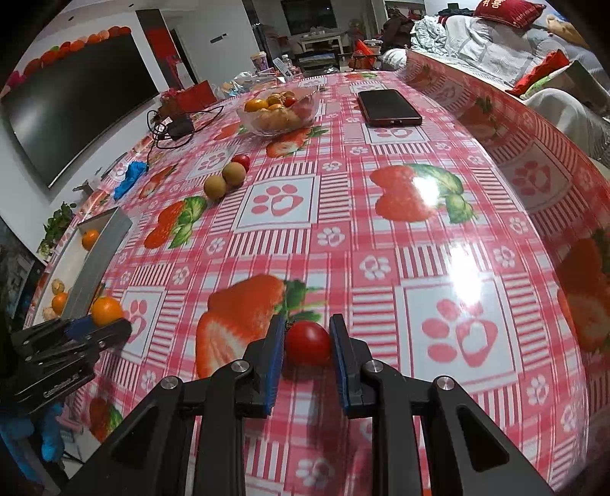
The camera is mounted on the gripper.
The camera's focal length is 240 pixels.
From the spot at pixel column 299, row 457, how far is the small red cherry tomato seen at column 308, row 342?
6 centimeters
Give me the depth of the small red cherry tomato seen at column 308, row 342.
10 centimeters
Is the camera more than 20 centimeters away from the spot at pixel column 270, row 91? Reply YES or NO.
YES
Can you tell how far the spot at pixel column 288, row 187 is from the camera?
21 centimeters
